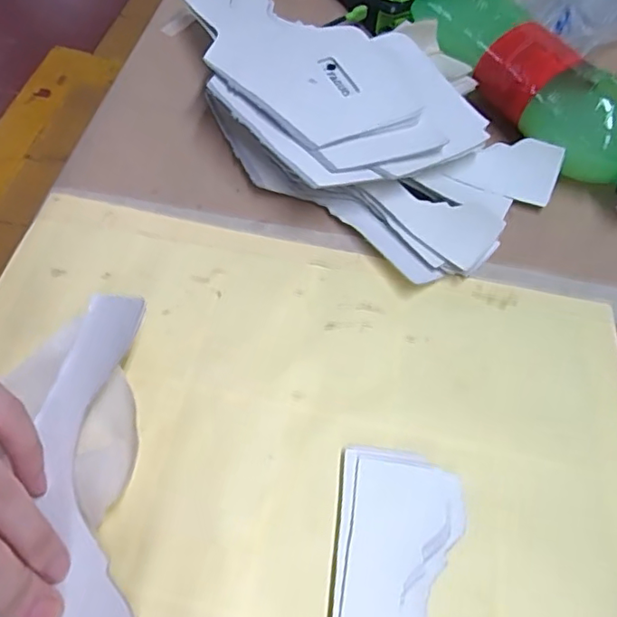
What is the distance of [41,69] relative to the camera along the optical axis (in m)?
1.346

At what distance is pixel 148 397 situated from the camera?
0.882ft

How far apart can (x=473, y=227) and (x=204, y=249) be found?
146 mm

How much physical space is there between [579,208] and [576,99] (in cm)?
6.4

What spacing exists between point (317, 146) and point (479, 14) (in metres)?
0.153

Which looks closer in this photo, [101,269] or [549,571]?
[549,571]

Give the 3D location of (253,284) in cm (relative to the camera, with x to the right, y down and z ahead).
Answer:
(-2.9, -1.3, 30.4)

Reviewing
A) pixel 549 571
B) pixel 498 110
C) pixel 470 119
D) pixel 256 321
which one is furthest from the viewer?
pixel 498 110

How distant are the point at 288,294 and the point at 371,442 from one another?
0.284ft

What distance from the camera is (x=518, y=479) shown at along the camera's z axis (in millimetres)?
260

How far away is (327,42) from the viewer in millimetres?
346

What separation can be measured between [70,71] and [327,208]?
127.9cm

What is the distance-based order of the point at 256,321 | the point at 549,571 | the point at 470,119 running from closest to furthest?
the point at 549,571 → the point at 256,321 → the point at 470,119

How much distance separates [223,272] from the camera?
306 millimetres

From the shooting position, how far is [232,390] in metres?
0.274

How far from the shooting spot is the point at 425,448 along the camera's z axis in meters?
0.267

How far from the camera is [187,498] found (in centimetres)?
24.7

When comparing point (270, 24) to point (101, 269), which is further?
point (270, 24)

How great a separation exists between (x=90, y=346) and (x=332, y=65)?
8.35 inches

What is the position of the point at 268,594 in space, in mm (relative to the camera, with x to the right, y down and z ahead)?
(-16, 107, 230)

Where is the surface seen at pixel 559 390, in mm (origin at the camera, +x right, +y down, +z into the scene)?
(118, 38, 283)

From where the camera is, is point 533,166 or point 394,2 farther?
point 394,2

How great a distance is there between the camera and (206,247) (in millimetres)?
315
